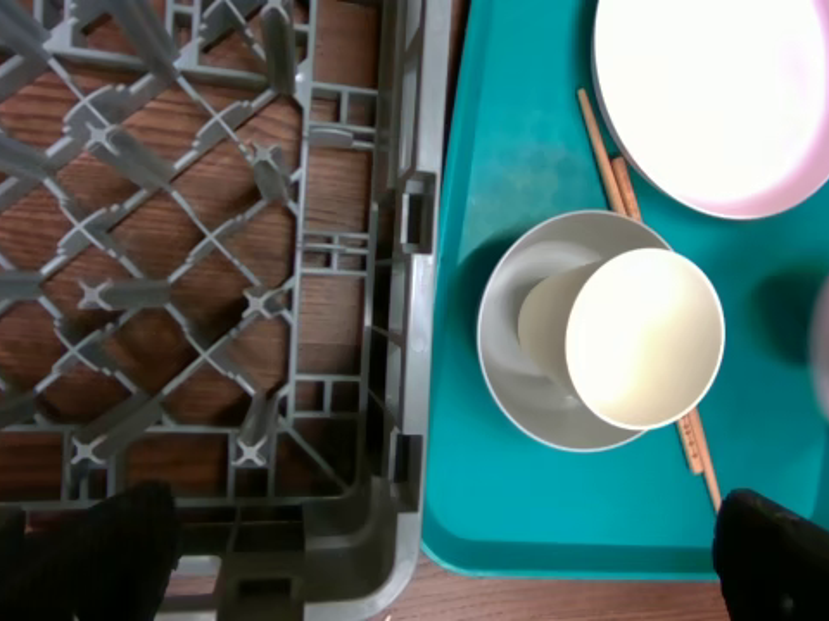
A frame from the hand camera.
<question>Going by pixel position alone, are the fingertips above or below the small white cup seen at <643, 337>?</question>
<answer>below</answer>
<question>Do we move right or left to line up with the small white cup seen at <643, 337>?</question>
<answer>right</answer>
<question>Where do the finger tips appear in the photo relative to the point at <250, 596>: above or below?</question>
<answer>above</answer>
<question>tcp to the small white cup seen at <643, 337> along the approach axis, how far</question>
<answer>about 140 millimeters</answer>
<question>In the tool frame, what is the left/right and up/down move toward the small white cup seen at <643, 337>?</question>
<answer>right 84 millimeters, down 43 millimeters</answer>
